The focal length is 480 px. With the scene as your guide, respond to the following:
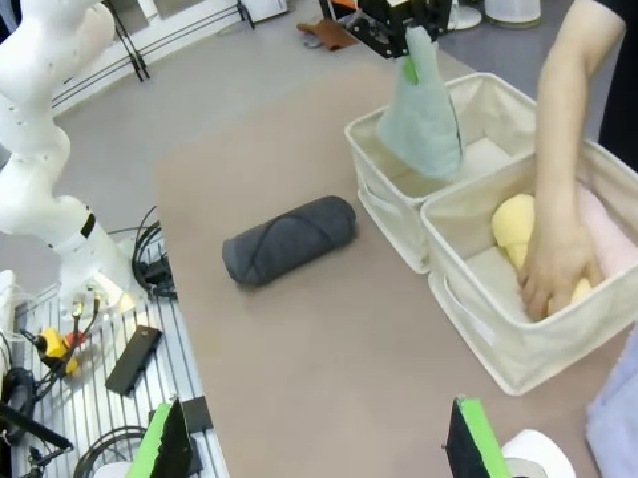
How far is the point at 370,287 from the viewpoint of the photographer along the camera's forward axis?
69.1 cm

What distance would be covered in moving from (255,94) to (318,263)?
249.6 cm

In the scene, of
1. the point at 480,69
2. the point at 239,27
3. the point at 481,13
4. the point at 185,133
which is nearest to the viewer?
the point at 480,69

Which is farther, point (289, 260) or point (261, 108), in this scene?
point (261, 108)

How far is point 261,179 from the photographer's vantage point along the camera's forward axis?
929mm

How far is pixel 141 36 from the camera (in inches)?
149.62

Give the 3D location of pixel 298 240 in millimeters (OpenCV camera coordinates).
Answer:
(-30, 3, 716)

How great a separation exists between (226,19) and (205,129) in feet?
5.752

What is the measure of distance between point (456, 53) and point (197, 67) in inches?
79.21

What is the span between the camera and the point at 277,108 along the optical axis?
110.3 cm

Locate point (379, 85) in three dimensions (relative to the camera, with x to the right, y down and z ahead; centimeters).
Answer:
(13.7, -35.1, 106.2)

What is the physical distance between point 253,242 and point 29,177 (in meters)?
0.439

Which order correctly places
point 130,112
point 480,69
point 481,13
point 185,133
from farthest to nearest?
point 130,112 → point 481,13 → point 185,133 → point 480,69

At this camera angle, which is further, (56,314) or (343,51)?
(343,51)

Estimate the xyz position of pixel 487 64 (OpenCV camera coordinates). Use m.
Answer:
(0.999, -1.057, 2.655)

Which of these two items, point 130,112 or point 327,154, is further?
point 130,112

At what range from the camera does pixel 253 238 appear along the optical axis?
0.716 m

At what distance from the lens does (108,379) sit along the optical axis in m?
0.858

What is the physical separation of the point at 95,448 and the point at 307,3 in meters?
4.148

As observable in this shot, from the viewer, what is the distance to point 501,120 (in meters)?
0.772

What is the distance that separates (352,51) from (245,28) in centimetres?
132.9

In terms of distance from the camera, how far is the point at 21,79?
589 millimetres

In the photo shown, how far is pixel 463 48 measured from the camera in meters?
2.856
